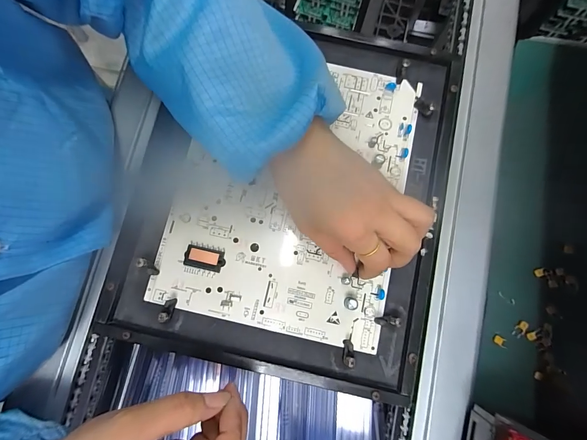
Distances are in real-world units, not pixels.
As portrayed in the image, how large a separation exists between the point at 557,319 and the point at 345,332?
0.604 feet

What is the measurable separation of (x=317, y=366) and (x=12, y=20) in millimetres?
320

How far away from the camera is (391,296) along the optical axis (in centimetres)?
28.1

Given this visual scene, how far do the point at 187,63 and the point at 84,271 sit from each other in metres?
0.174

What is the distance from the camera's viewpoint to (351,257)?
26.5 centimetres

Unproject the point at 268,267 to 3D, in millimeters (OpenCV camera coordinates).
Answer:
(-23, 43, 285)

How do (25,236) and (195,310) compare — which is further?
(195,310)

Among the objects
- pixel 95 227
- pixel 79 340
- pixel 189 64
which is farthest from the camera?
pixel 79 340

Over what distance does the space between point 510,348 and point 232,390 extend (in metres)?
0.235

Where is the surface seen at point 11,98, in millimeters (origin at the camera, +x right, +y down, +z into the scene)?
(-159, -68, 178)

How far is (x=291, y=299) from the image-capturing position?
11.05 inches

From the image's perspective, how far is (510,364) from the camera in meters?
0.268

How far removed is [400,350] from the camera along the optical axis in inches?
10.80

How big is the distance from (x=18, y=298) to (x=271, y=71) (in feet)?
0.710

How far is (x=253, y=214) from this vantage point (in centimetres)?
29.3

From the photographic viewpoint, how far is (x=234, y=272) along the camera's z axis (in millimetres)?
284

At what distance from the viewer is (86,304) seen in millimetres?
263

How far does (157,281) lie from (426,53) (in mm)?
338

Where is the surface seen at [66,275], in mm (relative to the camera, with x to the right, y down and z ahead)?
(-162, 40, 227)

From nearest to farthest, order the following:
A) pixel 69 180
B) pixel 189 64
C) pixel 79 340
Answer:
pixel 189 64
pixel 69 180
pixel 79 340

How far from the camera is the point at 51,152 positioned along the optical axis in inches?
8.26

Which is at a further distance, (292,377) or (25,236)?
(292,377)

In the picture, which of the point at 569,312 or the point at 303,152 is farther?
the point at 569,312
